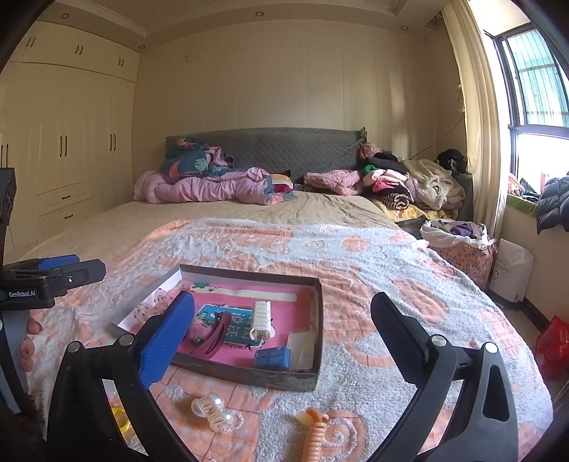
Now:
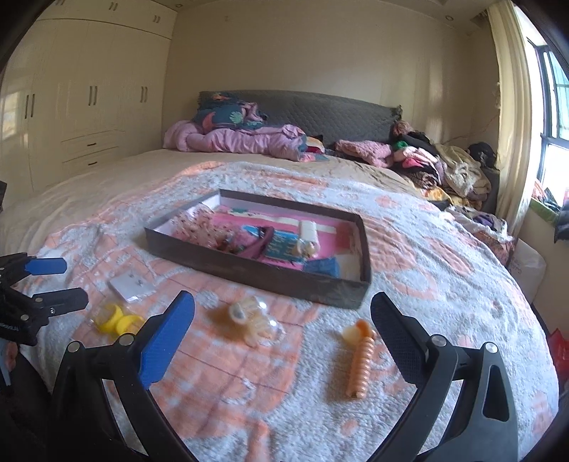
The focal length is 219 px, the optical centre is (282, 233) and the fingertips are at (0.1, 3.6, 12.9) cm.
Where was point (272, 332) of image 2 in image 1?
[230, 422]
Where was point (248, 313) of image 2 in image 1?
[206, 410]
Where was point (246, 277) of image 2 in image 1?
[205, 370]
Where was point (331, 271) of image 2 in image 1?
[280, 362]
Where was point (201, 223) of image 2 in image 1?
[161, 311]
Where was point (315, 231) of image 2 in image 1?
[268, 312]
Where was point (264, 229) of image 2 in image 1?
[220, 315]
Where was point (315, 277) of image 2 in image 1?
[263, 373]
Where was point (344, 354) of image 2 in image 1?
[298, 435]
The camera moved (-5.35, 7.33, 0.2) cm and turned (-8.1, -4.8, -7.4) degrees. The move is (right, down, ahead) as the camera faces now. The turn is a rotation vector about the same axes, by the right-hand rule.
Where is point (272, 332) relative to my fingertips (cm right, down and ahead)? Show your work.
Match in image 1: (230, 422)
Lens distortion: too large to triangulate
Estimated depth ~ 19.7 cm
Right of the camera ~ -1.0 cm
Down from the camera ~ 9.6 cm
From the fingertips = (right, down, depth) - fingertips = (-1.0, 9.6, 19.7) - (0.1, 3.6, 12.9) = (-1.1, 6.0, 6.8) cm
Between the fingers? no
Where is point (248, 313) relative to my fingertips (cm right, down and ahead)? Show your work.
Match in image 1: (206, 410)
Lens distortion: too large to triangulate
Estimated depth ~ 18.6 cm
Right of the camera ~ -3.1 cm
Down from the camera ~ 7.2 cm
From the fingertips = (right, down, depth) - fingertips = (-3.1, 7.2, 18.6) - (0.1, 3.6, 12.9) = (-3.2, 3.6, 5.7) cm
Between the fingers? no
